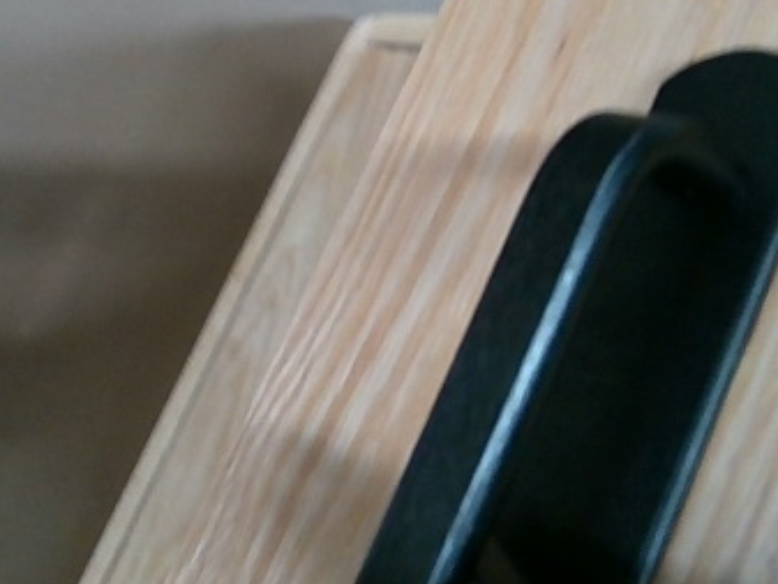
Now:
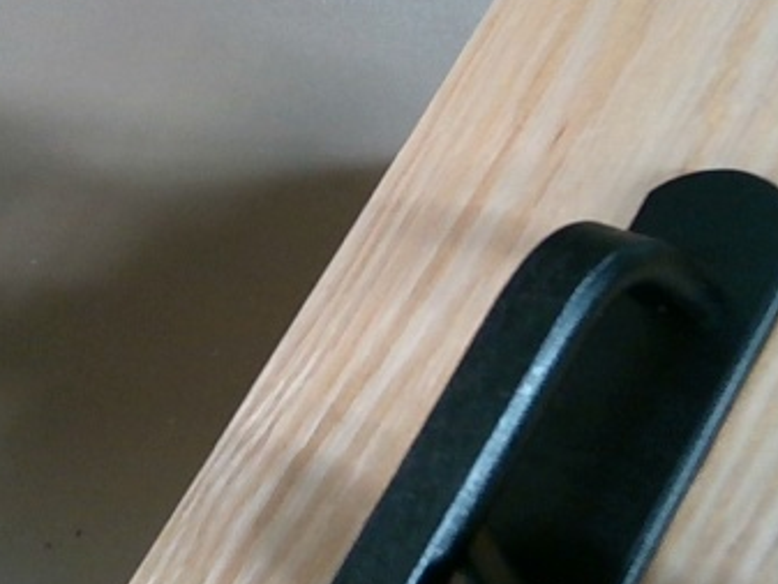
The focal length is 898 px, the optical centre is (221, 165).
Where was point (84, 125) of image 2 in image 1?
out of view
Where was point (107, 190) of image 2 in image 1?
out of view
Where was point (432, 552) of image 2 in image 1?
on the gripper
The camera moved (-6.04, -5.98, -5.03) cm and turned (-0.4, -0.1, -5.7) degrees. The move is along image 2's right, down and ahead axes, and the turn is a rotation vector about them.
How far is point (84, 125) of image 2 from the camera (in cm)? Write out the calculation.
Match in image 1: out of view, so can't triangulate
Estimated depth ≈ 35.5 cm
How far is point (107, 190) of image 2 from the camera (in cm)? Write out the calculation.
Match in image 1: out of view, so can't triangulate
Estimated depth ≈ 36.6 cm
